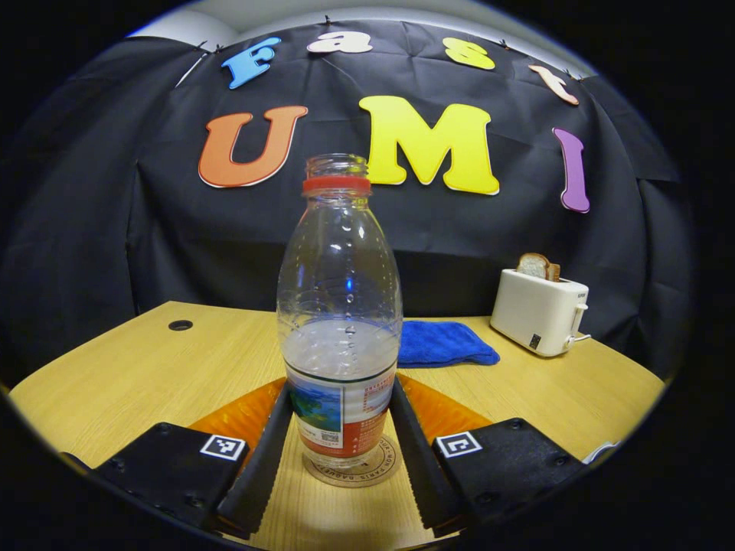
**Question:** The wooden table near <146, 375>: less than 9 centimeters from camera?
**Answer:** no

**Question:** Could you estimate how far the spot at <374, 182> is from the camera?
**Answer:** 46.8 centimeters

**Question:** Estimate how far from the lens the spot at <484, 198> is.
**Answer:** 48.7 centimeters

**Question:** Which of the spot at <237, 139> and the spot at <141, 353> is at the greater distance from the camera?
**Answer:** the spot at <237, 139>

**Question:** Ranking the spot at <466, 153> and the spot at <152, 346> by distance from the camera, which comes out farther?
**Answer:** the spot at <466, 153>

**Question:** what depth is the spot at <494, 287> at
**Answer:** 53.0 centimeters

